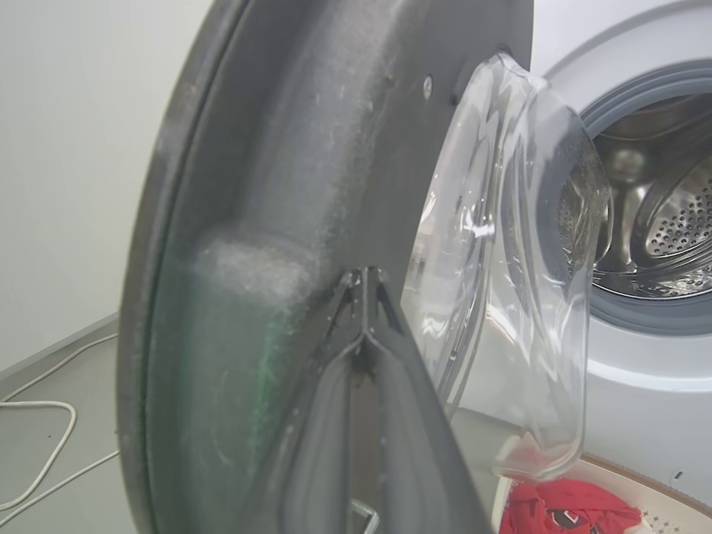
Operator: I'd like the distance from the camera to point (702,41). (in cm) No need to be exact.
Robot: Approximately 34 cm.
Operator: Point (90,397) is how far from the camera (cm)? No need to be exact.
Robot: Approximately 79 cm.
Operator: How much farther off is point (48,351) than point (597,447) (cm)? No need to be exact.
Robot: Approximately 27 cm.
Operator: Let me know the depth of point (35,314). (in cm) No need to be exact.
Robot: Approximately 80 cm.
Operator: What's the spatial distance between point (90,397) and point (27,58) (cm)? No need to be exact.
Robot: Approximately 66 cm.
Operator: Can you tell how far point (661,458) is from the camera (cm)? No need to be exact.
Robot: Approximately 54 cm.
